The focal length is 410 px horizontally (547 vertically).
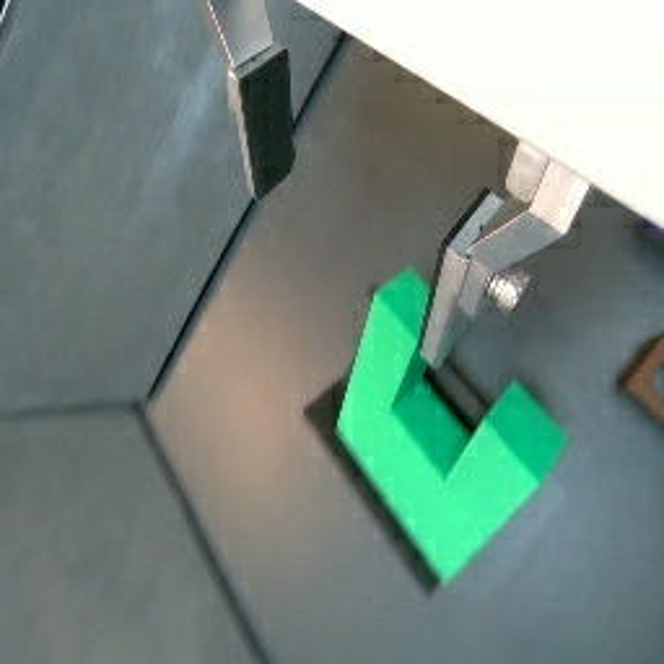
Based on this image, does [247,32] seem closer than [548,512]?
Yes

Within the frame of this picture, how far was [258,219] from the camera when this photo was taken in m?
0.365

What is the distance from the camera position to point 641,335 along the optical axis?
0.234m

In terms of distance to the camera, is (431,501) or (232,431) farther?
(232,431)

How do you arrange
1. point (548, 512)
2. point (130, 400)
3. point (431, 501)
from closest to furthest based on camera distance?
point (431, 501) → point (548, 512) → point (130, 400)

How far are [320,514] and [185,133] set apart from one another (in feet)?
0.853

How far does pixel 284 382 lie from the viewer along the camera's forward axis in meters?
0.339

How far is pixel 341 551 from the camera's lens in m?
0.304

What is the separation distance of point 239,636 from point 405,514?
0.174 meters

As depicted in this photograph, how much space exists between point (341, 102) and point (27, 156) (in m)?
0.261

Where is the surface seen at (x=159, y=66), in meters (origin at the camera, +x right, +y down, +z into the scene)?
(-0.133, -0.161, 0.324)

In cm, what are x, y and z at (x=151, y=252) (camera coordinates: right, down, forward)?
(-15.5, -5.3, 36.2)

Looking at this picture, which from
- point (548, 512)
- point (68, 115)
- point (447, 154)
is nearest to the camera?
point (548, 512)

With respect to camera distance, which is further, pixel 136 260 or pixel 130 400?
pixel 130 400

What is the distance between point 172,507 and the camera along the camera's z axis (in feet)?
1.209

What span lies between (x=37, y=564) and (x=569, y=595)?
1.300 feet

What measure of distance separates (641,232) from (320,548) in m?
0.267

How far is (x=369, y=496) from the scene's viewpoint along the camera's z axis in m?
0.262

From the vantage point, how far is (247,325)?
0.361 metres

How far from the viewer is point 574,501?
0.242 meters

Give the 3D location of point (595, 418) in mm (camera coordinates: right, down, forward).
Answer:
(162, 39, 240)

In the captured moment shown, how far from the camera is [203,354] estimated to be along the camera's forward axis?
15.00 inches

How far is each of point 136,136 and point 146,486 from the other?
0.767 ft
